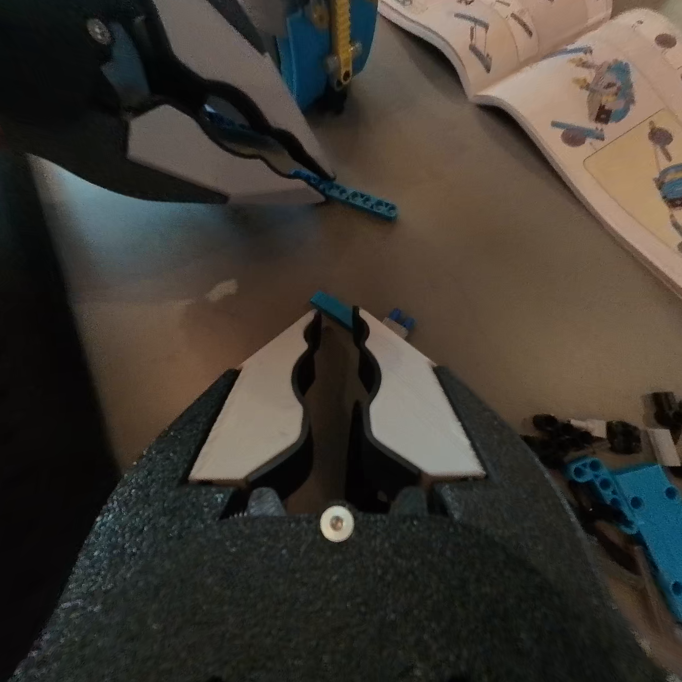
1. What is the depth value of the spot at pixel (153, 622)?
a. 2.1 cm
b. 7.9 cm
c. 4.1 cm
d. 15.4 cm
c. 4.1 cm
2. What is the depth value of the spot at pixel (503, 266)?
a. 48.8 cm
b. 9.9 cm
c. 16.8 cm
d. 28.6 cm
c. 16.8 cm
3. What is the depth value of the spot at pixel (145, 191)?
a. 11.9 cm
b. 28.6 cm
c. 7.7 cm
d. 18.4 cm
a. 11.9 cm
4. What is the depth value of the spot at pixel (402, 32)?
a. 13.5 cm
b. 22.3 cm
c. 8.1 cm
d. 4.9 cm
b. 22.3 cm
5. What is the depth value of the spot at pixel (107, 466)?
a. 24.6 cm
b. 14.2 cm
b. 14.2 cm
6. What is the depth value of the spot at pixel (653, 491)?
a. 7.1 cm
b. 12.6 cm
b. 12.6 cm
